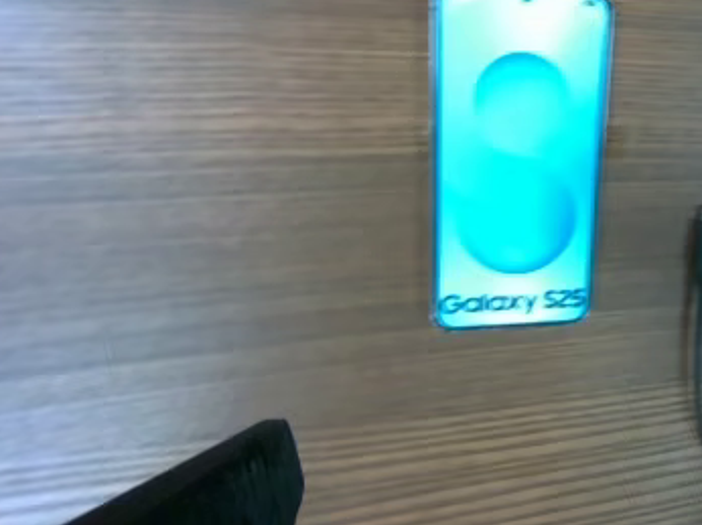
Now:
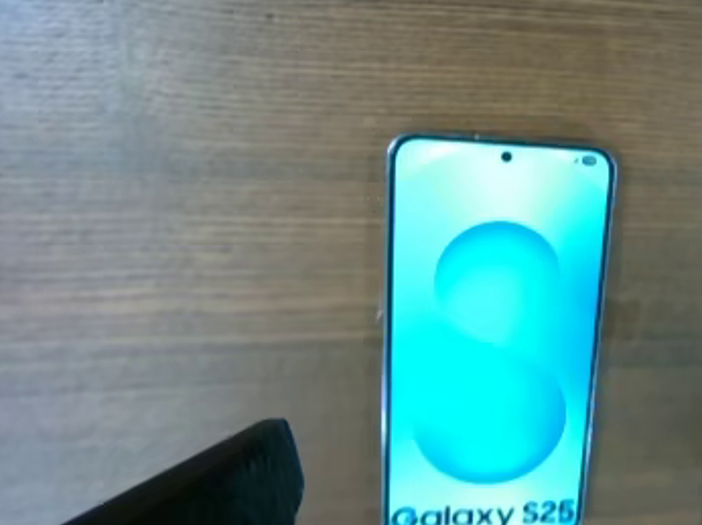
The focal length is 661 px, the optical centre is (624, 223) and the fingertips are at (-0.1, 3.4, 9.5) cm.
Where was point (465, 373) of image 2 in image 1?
[497, 180]
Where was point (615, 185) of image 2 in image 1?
[611, 25]
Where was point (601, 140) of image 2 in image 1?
out of view
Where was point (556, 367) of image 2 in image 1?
[568, 178]
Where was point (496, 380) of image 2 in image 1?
[521, 187]
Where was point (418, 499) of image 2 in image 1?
[462, 287]
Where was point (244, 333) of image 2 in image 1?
[320, 148]
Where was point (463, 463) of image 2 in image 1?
[497, 256]
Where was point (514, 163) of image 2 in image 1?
[533, 3]
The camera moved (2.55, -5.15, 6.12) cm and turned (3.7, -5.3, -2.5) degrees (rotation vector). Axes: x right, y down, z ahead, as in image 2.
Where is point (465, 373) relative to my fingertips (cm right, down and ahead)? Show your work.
In image 1: (497, 180)
Lens distortion: small
Without the rotation = (497, 180) rotated by (-3.7, 5.3, 2.5) degrees = (561, 219)
Parallax in y = 219 - 373 = -154 px
Pixels from centre = 219 - 223 = -4 px
Depth = (focal length * move down - pixels from centre * move ahead) / parallax = (661 * (-5.15) - (-4) * 6.12) / (-154) = (-3404.15 - (-24.48)) / (-154) = -3379.67 / (-154) = 21.9 cm
Right of the camera = (x - centre x) * depth / focal length = (465 - 624) * 21.9 / 661 = -5.3 cm
Down from the camera = (y - centre y) * depth / focal length = (373 - 223) * 21.9 / 661 = 5.0 cm
From the fingertips = (right, down, depth) - fingertips = (-5.3, 5.0, 21.9) - (-0.1, 3.4, 9.5) = (-5.2, 1.6, 12.4) cm
Between the fingers? no
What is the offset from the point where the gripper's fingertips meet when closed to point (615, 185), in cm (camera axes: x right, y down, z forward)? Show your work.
In image 1: (611, 25)
Lens distortion: small
Without the rotation = (611, 25) rotated by (-3.7, 5.3, 2.5) degrees = (680, 71)
Parallax in y = 71 - 185 = -114 px
Pixels from centre = 71 - 223 = -152 px
Depth = (focal length * move down - pixels from centre * move ahead) / parallax = (661 * (-5.15) - (-152) * 6.12) / (-114) = (-3404.15 - (-930.24)) / (-114) = -2473.91 / (-114) = 21.7 cm
Right of the camera = (x - centre x) * depth / focal length = (615 - 624) * 21.7 / 661 = -0.3 cm
Down from the camera = (y - centre y) * depth / focal length = (185 - 223) * 21.7 / 661 = -1.2 cm
From the fingertips = (right, down, depth) - fingertips = (-0.3, -1.2, 21.7) - (-0.1, 3.4, 9.5) = (-0.2, -4.6, 12.2) cm
Between the fingers? no
